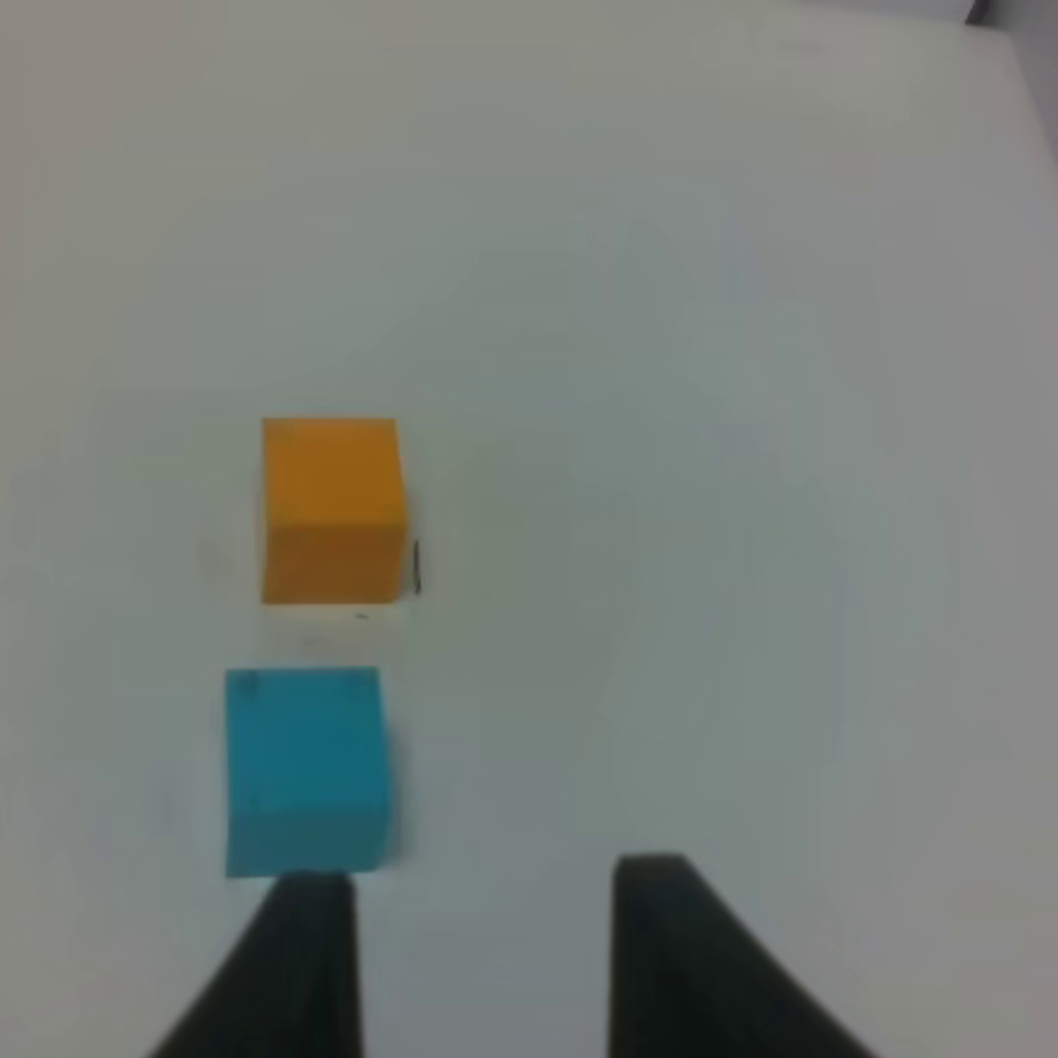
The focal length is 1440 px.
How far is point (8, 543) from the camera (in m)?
0.441
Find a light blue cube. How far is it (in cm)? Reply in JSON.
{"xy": [307, 766], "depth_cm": 36.3}
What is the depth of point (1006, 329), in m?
0.566
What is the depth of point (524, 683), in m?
0.432
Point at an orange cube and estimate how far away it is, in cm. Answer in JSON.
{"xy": [329, 505], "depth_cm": 41.0}
